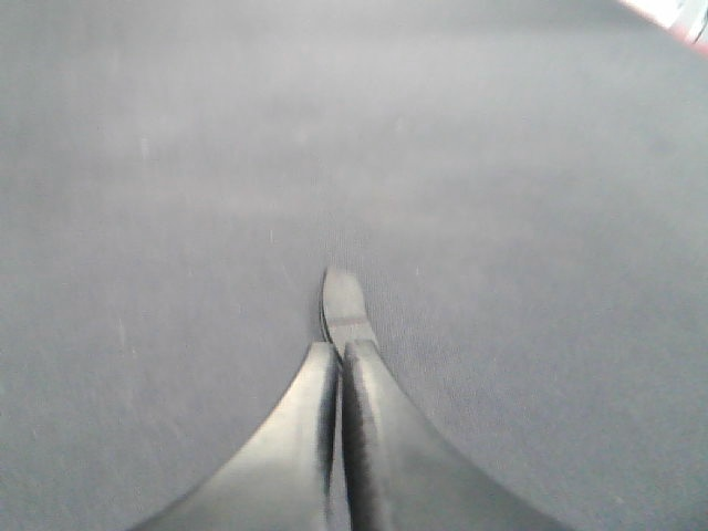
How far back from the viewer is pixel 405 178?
562mm

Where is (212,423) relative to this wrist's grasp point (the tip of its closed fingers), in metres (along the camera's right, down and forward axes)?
(-0.081, 0.085, 0.225)

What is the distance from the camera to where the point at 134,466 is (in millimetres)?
321

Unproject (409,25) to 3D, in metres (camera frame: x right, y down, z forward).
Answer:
(0.106, -0.336, 0.857)

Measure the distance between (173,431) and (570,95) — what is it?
660mm

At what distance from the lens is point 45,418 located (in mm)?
334

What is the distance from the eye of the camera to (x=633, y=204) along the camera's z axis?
57.3cm

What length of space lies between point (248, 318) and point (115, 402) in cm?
10.5

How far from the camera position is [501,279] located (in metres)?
0.470

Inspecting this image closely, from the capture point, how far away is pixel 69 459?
12.55 inches

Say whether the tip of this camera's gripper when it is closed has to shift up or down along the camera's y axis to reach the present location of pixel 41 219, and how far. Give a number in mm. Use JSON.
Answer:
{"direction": "up", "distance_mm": 48}

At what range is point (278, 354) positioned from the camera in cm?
38.8

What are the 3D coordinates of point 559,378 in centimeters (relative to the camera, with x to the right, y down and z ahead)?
(15.9, 10.1, 40.2)

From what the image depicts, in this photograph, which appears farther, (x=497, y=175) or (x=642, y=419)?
(x=497, y=175)

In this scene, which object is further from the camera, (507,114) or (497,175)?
(507,114)

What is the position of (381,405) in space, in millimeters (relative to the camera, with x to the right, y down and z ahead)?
(6, 27, 88)

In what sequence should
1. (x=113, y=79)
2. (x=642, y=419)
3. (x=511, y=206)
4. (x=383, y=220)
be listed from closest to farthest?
1. (x=642, y=419)
2. (x=383, y=220)
3. (x=511, y=206)
4. (x=113, y=79)

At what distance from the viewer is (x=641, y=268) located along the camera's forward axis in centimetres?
50.0

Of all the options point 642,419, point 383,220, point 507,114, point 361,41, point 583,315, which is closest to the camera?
point 642,419

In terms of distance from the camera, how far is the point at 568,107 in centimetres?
71.6

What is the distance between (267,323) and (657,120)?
23.80 inches

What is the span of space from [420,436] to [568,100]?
747 millimetres

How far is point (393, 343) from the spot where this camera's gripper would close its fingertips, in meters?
0.293

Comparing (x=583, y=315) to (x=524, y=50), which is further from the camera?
(x=524, y=50)

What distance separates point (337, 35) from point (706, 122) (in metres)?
0.514

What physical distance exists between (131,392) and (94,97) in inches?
15.12

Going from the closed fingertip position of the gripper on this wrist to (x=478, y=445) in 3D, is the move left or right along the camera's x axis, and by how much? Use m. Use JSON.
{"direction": "right", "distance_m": 0.089}
